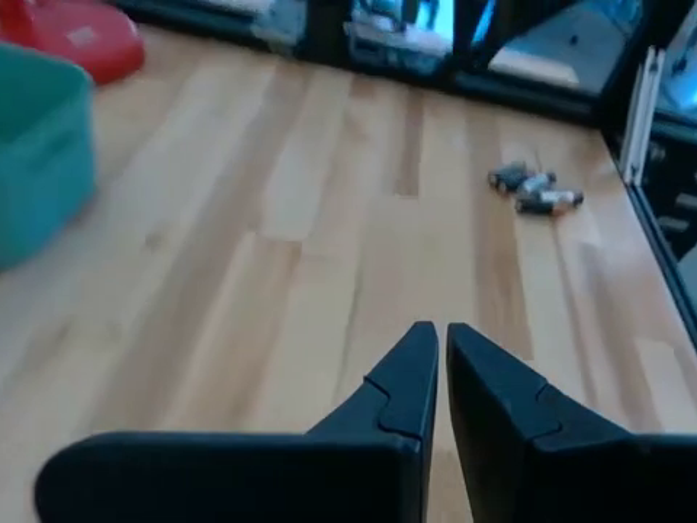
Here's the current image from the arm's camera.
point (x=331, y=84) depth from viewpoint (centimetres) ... 53.9
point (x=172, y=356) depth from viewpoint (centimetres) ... 28.8
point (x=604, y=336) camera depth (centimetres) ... 33.9
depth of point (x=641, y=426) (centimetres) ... 29.0
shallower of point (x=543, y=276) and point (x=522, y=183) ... point (x=543, y=276)
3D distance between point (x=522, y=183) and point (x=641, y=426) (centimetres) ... 24.5
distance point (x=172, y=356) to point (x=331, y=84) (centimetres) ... 36.8
